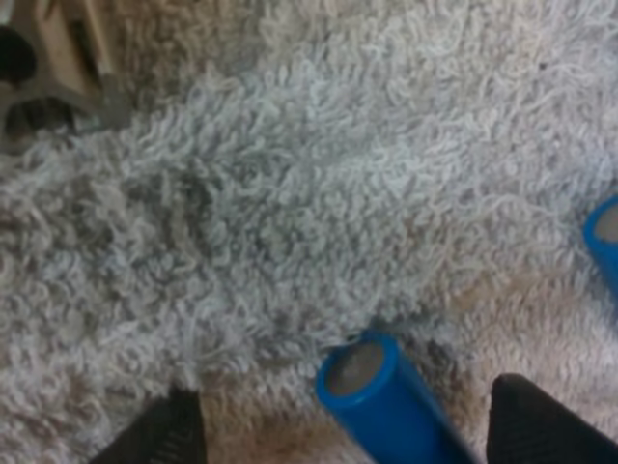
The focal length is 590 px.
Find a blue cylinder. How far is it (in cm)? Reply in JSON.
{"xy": [370, 386], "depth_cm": 10.6}
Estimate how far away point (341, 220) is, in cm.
10.7
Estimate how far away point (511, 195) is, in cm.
11.3
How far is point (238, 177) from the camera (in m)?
0.100
